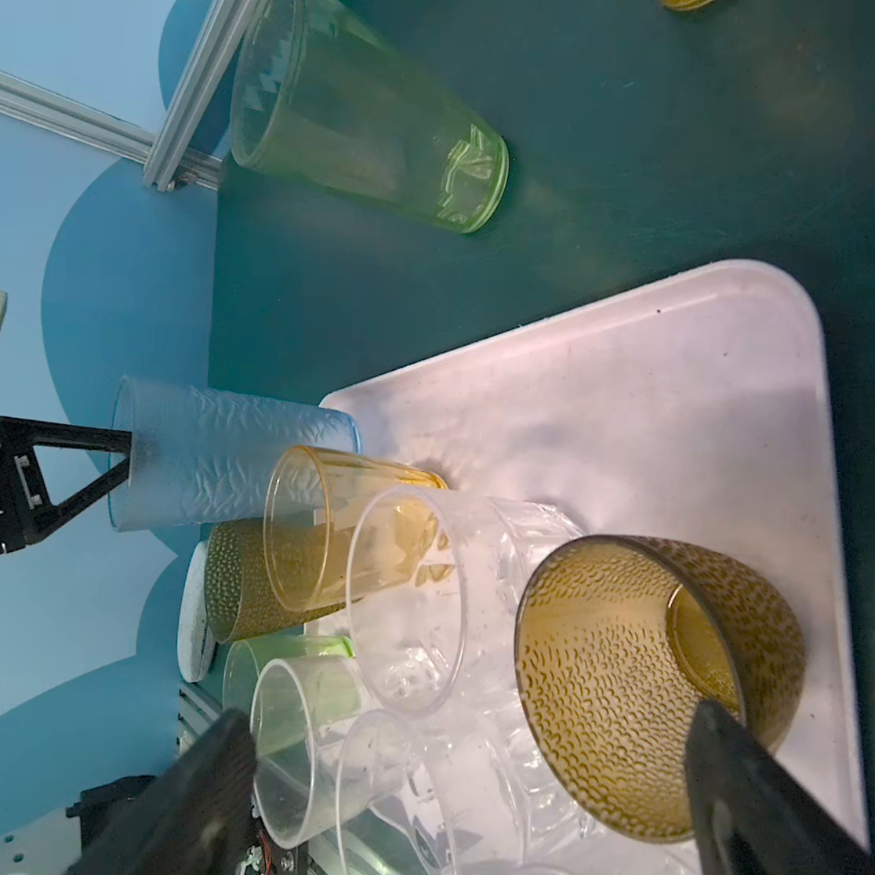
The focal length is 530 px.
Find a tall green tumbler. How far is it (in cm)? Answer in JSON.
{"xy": [346, 119], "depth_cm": 24.7}
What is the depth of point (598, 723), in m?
0.178
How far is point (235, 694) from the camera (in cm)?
37.2
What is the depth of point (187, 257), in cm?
80.1
